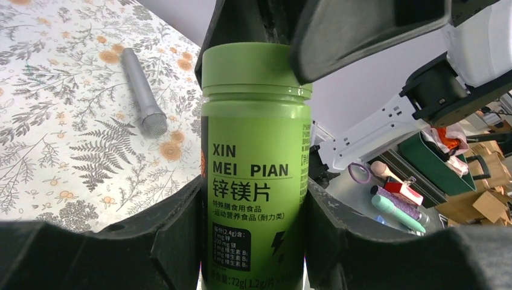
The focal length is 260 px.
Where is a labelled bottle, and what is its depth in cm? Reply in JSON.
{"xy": [253, 150], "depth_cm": 9.8}
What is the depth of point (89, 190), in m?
0.42
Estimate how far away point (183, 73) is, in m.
0.68
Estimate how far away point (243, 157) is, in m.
0.10
